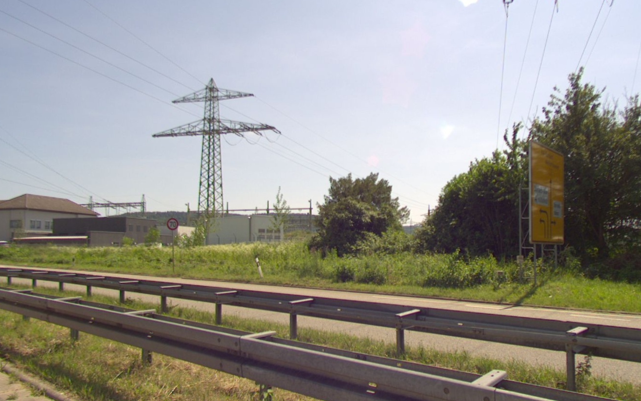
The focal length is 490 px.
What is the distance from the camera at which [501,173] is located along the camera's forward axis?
991 inches

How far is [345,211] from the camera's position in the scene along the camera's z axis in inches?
1273

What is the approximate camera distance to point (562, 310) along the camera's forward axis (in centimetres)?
1332

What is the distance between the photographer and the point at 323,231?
31.0 meters

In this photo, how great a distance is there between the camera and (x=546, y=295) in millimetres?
14901

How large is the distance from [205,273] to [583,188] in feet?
65.1

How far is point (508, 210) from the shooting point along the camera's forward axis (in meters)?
25.8

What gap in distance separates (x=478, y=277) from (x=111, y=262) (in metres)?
30.2

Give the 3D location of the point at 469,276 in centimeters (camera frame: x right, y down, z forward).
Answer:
(535, 264, 1709)

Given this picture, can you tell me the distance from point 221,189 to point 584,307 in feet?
192

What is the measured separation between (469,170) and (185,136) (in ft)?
167

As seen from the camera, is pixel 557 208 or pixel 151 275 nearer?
pixel 557 208

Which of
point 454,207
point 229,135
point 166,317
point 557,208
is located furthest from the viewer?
point 229,135

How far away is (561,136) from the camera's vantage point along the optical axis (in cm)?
2287

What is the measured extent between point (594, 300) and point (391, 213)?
1830cm

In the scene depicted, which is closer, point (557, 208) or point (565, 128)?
point (557, 208)

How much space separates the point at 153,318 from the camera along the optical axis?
935cm

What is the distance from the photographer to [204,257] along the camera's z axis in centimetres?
3513

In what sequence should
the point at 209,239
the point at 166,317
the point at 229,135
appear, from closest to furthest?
the point at 166,317 → the point at 209,239 → the point at 229,135

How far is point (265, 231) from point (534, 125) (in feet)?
87.0

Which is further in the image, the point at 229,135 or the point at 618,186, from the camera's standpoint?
the point at 229,135

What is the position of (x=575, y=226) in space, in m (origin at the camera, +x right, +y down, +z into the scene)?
(12.57, 1.23, 23.43)

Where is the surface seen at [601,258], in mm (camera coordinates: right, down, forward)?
(13746, 2769, 23065)
